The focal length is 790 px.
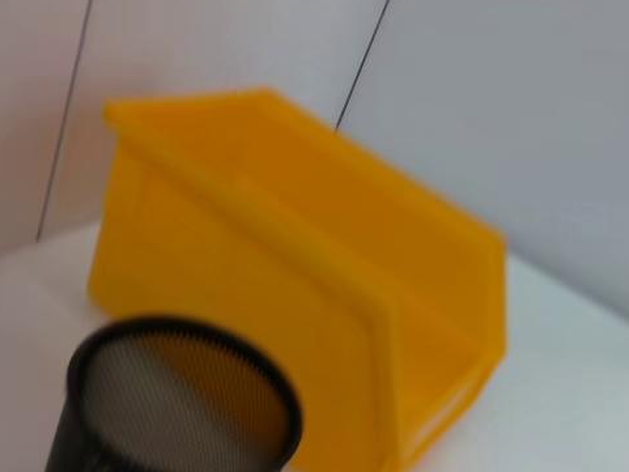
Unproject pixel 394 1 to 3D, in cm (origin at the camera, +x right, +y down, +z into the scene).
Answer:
(7.8, -22.9, 79.2)

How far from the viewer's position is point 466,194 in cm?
80.8

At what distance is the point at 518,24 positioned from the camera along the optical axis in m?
0.742

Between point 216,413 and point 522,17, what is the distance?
552 mm

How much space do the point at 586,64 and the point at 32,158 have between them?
494 millimetres

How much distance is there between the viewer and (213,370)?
1.038 feet

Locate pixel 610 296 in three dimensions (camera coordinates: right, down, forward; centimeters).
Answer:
(28.4, 5.8, 76.5)

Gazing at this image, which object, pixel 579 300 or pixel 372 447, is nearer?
pixel 372 447

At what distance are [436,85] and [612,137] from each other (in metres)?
0.174

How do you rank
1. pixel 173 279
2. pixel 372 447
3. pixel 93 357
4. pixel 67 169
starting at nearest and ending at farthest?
pixel 93 357 → pixel 372 447 → pixel 173 279 → pixel 67 169

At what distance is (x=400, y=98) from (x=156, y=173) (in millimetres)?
460

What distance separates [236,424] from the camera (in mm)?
315

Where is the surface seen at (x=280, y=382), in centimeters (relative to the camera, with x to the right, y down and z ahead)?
(-1.3, 5.6, 30.2)

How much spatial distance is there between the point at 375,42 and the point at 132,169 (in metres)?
0.458

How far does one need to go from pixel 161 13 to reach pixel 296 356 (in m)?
0.242

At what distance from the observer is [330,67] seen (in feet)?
2.488

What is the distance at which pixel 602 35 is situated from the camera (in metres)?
0.712

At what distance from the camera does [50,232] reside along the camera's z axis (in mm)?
508

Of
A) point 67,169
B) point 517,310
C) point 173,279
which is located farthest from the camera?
point 517,310

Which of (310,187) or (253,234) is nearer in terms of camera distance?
(253,234)

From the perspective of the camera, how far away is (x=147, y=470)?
0.788 feet

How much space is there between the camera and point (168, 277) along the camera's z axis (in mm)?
419

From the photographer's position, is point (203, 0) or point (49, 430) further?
point (203, 0)
